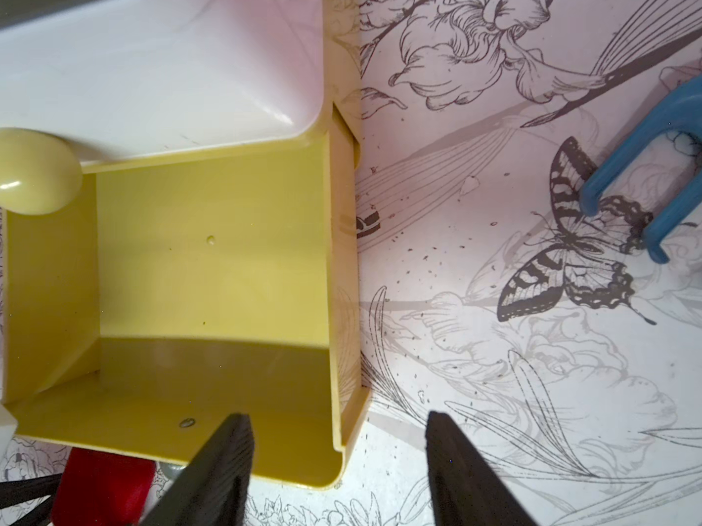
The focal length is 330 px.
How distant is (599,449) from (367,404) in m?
0.11

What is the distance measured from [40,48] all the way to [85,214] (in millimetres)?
198

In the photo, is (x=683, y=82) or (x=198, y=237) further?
(x=198, y=237)

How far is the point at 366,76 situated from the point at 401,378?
0.16 m

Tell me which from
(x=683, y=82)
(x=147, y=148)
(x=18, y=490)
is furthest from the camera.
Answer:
(x=18, y=490)

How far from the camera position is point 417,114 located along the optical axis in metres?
0.19

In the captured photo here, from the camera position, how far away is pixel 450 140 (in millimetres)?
182

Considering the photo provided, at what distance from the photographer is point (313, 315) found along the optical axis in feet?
0.65

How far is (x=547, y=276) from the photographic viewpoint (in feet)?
0.57

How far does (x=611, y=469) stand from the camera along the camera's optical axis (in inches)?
6.64

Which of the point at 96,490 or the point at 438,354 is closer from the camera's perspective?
the point at 438,354

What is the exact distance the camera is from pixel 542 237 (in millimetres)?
173

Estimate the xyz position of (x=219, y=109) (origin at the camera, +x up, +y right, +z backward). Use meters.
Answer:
(0.044, -0.040, -0.099)

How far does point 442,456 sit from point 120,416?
7.59 inches

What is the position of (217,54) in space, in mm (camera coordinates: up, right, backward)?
(45, -31, -73)

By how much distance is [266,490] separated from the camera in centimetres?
21.0

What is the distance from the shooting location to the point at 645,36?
16.1cm

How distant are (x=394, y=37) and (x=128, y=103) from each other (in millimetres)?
155

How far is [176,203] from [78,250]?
72mm

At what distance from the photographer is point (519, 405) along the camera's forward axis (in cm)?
17.7

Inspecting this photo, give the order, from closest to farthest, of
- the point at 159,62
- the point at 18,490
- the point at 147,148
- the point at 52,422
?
the point at 159,62 → the point at 147,148 → the point at 52,422 → the point at 18,490

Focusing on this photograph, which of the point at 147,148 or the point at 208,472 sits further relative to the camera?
the point at 147,148

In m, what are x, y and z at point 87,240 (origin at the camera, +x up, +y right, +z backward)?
(0.014, -0.182, -0.222)
